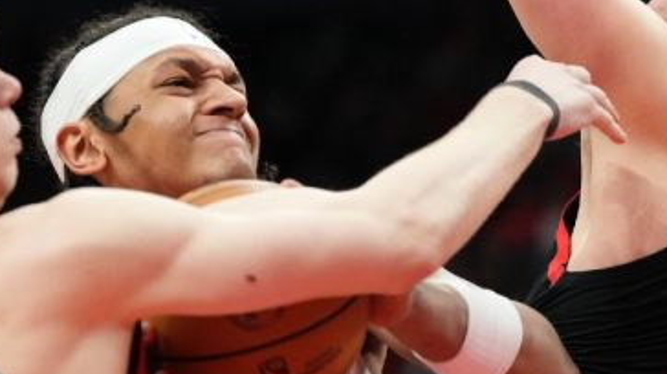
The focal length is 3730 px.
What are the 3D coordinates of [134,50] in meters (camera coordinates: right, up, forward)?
(-0.46, 0.32, 8.73)

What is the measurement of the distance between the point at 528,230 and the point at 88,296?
28.9 metres

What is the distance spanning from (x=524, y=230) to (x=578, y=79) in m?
28.0

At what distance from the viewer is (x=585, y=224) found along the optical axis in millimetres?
8108

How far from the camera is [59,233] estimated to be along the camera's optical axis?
6.32m

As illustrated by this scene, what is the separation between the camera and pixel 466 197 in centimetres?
682

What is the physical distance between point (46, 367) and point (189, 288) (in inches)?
11.1

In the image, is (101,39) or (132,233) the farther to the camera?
(101,39)

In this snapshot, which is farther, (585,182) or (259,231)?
(585,182)

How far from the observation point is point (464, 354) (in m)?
7.58

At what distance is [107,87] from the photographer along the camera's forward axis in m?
8.73

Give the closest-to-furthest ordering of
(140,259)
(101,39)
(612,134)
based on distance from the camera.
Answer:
(140,259), (612,134), (101,39)

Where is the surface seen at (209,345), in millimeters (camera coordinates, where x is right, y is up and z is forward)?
(-227, -291, 6844)

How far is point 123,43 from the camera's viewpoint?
879cm

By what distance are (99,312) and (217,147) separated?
78.2 inches

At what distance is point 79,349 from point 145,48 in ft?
7.90

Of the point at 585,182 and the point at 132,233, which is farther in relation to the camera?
the point at 585,182

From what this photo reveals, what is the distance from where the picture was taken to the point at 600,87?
25.2 feet

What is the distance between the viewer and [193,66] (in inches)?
339

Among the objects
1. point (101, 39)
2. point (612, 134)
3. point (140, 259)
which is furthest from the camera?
point (101, 39)

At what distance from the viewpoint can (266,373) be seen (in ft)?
22.5

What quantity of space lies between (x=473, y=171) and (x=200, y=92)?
1734 millimetres

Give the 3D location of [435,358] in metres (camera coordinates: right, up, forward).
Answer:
(0.21, -0.35, 7.67)
